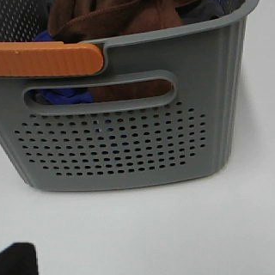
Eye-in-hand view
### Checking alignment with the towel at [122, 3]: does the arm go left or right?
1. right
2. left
2

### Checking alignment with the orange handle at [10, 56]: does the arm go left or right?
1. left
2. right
1

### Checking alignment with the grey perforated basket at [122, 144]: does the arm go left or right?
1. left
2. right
1

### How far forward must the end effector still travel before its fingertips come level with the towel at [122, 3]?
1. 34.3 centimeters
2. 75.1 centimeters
1

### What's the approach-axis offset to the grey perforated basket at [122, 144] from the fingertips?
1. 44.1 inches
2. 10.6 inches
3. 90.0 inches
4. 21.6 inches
2

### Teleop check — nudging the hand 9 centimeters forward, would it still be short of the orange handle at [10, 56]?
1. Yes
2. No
1

